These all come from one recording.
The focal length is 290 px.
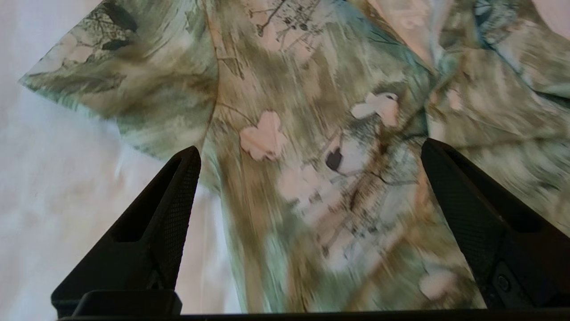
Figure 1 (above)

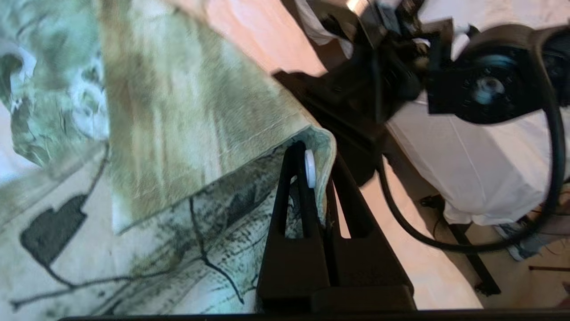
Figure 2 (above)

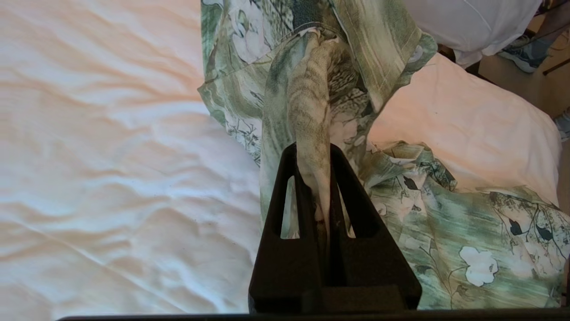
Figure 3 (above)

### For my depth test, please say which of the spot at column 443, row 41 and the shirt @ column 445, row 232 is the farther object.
spot at column 443, row 41

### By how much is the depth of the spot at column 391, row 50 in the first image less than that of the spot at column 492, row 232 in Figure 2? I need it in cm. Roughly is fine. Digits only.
112

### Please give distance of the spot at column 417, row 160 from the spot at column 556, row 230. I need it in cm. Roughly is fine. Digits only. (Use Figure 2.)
87

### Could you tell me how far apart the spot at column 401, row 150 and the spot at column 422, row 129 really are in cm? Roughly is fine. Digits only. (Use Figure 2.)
17

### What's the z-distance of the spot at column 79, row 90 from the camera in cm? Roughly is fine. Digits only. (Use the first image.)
20

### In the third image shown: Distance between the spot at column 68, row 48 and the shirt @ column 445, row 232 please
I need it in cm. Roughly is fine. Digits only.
54

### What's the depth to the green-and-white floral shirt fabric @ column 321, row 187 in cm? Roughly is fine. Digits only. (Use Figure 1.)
25

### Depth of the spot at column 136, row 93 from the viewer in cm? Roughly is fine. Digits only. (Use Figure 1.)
21

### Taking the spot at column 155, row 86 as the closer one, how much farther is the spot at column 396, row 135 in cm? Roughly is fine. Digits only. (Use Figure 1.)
7

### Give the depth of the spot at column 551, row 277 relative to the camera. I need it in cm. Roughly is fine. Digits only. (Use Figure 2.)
144

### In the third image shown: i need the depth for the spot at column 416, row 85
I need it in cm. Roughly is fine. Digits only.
46

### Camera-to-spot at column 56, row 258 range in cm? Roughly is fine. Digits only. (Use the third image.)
29

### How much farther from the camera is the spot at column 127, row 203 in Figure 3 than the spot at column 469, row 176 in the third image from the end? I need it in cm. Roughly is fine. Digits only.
21

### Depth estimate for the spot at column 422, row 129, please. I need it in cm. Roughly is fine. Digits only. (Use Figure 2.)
93

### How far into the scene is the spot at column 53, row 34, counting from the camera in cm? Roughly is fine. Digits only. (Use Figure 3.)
38

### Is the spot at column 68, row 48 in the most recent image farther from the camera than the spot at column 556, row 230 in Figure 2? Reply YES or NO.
NO

